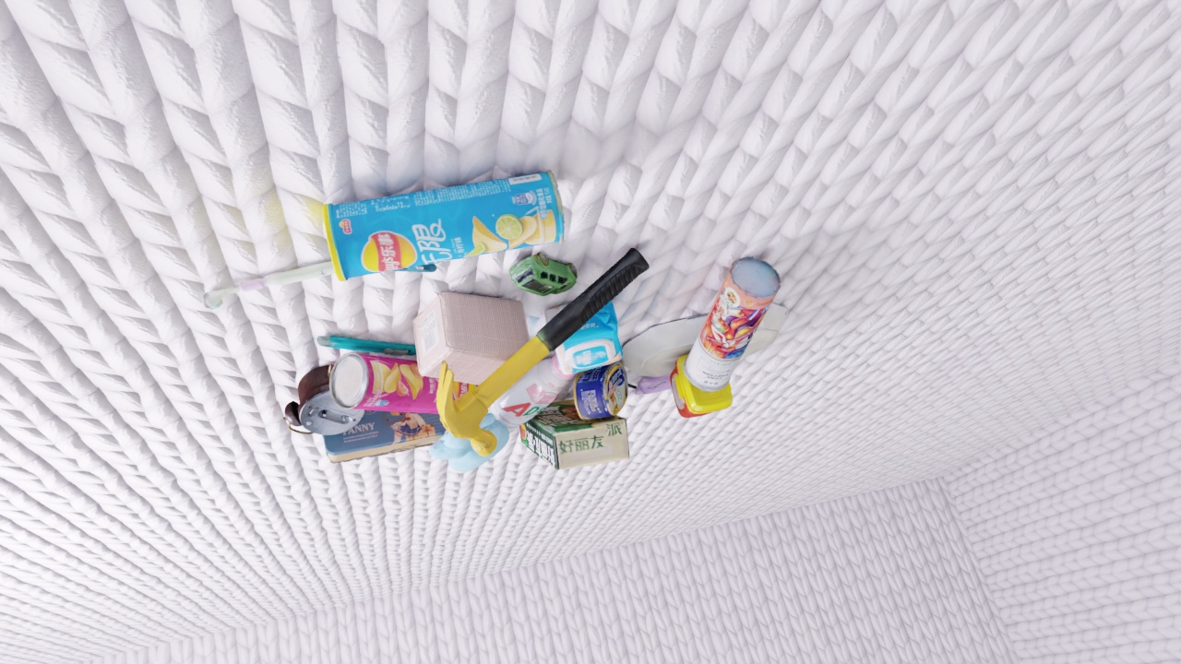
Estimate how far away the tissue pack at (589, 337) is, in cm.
111.9
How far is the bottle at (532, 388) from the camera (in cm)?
125.9
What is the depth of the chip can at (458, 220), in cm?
78.2
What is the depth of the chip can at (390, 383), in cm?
109.5
